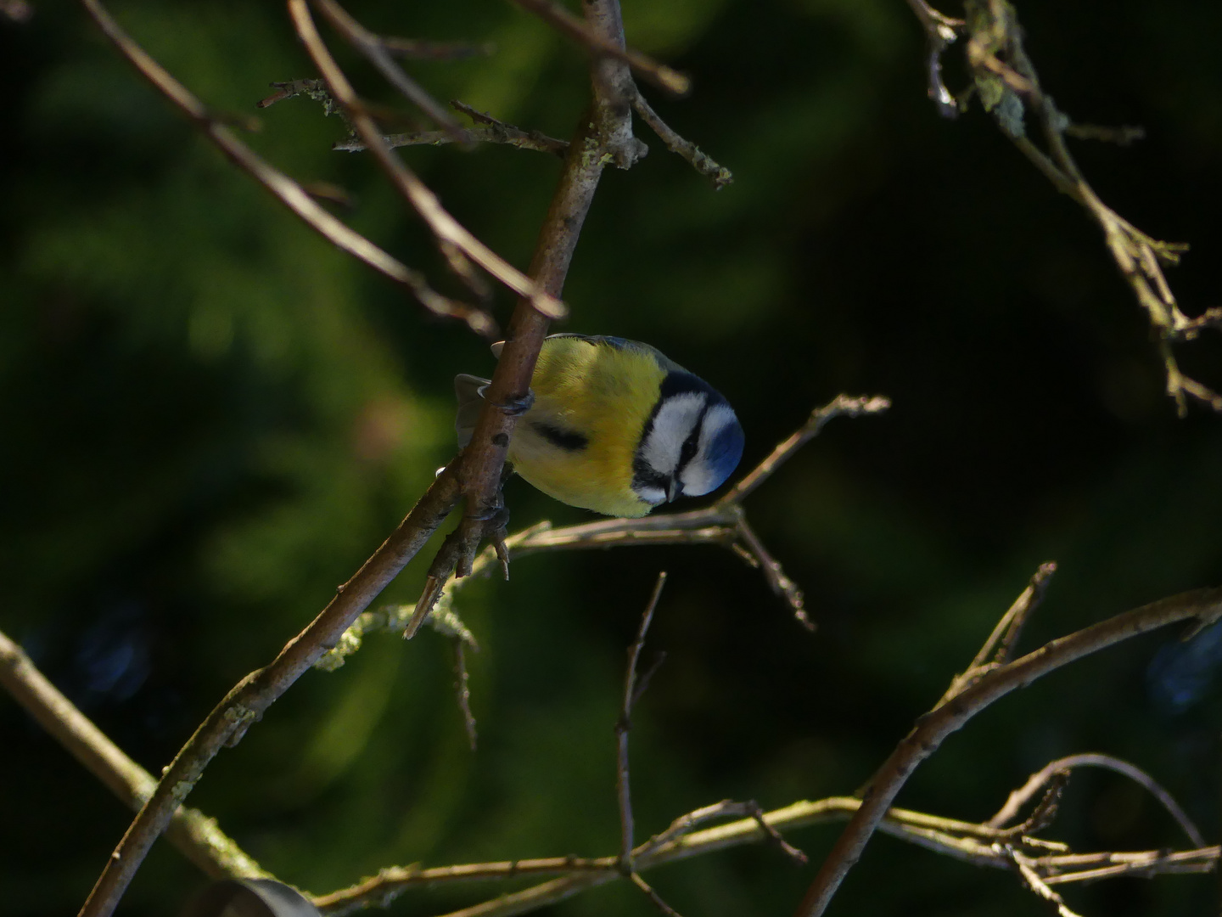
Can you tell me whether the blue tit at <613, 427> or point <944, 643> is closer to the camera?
blue tit at <613, 427>

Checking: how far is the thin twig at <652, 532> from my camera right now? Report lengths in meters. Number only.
0.503

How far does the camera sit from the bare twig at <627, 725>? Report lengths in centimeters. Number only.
43.9

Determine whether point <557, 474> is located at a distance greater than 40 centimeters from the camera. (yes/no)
yes

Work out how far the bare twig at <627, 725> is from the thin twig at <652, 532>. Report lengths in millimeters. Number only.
81

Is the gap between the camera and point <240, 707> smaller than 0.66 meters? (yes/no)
yes

